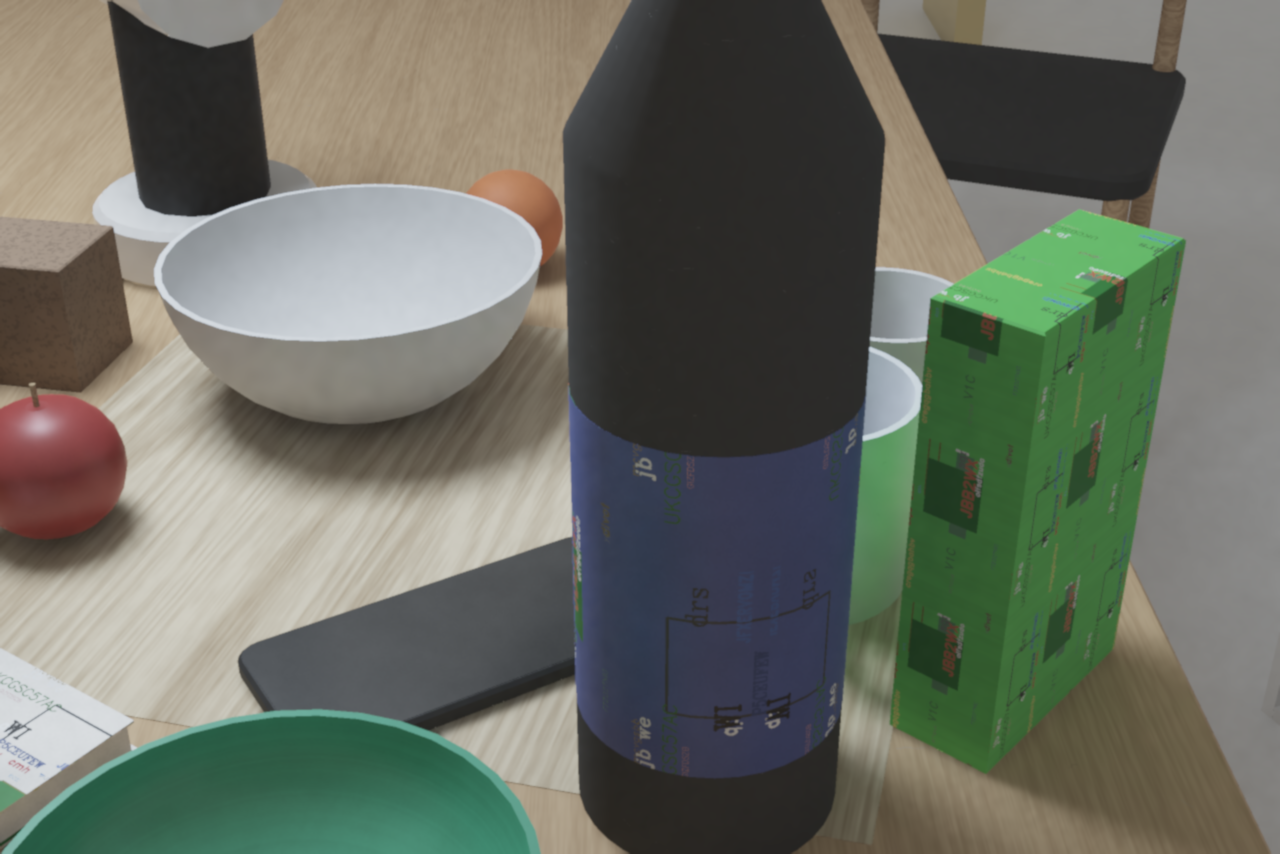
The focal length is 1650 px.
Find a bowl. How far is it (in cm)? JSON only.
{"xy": [350, 290], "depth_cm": 86.0}
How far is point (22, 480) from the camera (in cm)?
66.1
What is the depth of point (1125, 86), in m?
1.994
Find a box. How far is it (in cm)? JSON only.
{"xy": [1028, 478], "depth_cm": 51.1}
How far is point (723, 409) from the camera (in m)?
0.445
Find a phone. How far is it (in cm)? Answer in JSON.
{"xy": [429, 646], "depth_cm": 61.9}
